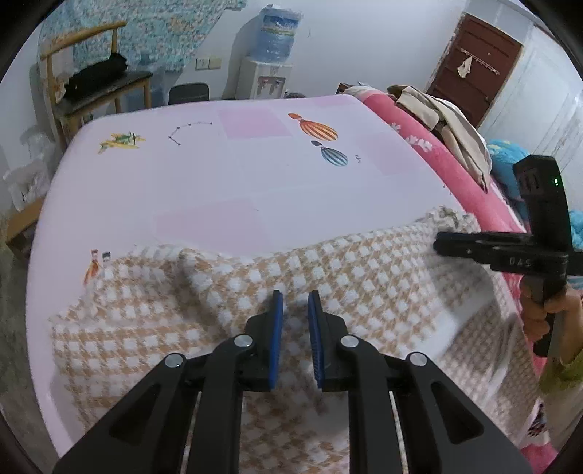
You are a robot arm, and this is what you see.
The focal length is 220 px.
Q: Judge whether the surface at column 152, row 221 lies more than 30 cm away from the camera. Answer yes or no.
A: no
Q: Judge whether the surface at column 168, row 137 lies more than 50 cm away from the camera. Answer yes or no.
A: no
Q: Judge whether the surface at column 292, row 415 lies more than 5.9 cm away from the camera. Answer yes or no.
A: yes
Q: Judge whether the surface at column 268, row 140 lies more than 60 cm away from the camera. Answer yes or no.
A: no
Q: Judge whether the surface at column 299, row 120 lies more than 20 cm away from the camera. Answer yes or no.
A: yes
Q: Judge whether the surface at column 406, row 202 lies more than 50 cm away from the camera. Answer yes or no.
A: no
